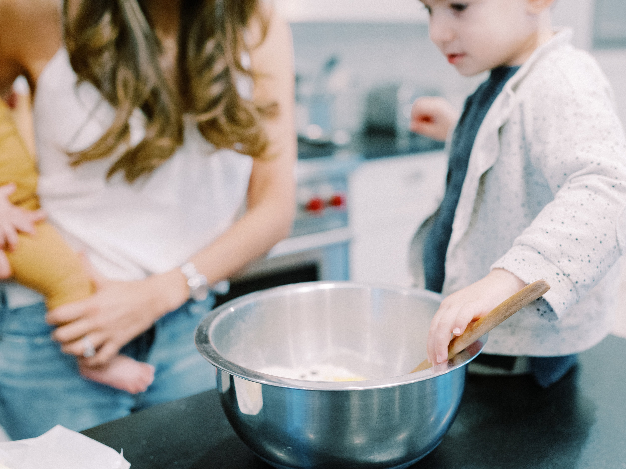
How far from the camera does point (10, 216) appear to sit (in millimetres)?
780

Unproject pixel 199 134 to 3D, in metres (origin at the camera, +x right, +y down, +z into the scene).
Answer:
(-0.19, -0.17, 0.89)

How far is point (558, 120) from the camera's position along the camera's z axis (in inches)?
21.9

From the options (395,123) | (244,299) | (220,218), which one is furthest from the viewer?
(395,123)

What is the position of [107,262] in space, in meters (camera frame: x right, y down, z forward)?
(-0.34, 0.05, 0.85)

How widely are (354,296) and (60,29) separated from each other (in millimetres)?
601

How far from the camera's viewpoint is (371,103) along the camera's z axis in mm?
2533

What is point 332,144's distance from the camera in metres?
2.08

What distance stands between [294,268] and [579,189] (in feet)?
4.59

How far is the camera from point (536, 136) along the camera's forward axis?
0.58 meters

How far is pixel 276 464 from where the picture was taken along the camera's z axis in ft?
1.54

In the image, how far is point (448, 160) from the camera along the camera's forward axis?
73 centimetres

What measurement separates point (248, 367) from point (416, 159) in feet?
5.45

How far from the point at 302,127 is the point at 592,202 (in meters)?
1.86

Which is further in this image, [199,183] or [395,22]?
[395,22]

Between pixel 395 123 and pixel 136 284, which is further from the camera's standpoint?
pixel 395 123

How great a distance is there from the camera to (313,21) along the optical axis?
209 centimetres

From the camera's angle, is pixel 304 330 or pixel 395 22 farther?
pixel 395 22

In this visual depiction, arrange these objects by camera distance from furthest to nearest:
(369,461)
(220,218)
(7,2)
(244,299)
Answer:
(220,218), (7,2), (244,299), (369,461)

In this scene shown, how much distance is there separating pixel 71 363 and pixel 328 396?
1.82ft

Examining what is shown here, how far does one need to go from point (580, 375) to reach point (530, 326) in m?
0.10

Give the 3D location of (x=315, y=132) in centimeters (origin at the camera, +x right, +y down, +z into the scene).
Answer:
(1, -45, 227)

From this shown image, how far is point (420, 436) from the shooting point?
1.45ft
